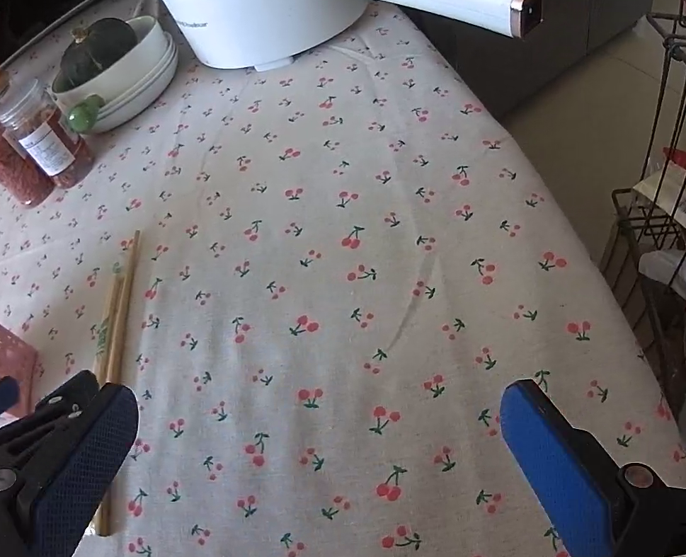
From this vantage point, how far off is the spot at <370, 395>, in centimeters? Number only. 22.3
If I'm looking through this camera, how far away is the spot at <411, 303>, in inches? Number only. 9.7
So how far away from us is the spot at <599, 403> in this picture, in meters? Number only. 0.185
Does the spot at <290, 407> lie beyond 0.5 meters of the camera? No.
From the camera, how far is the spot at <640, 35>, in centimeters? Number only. 77.1
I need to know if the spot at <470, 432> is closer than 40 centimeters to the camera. Yes.
